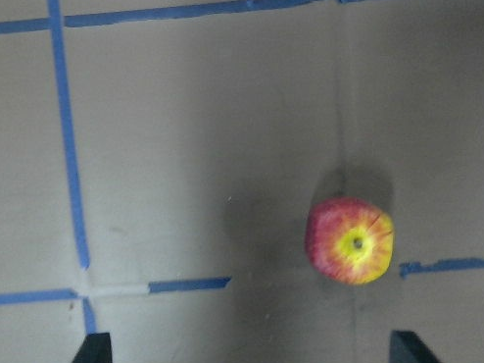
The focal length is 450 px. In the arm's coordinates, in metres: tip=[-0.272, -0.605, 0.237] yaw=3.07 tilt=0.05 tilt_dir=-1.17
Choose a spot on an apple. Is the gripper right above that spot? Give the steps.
Apple: at (349, 236)
Going straight down, the gripper lands at: (238, 222)
Offset right in the image ≈ 0.081 m
Offset up in the image ≈ 0.000 m
Image right, in the arm's axes = (cos(yaw), sin(yaw)) = (cos(3.07), sin(3.07)) = (-0.997, 0.072)
Image up, in the arm's axes = (-sin(yaw), cos(yaw)) = (-0.072, -0.997)
Move = offset right × image right + offset up × image up = 0.081 × (-0.997, 0.072) + 0.000 × (-0.072, -0.997) = (-0.081, 0.006) m
Target = tip + move = (-0.272, -0.605) + (-0.081, 0.006) = (-0.353, -0.599) m
Length of the move = √((-0.081)² + 0.006²) = 0.081 m
Lined up (within 0.02 m)? 0.081 ≥ 0.02, so no
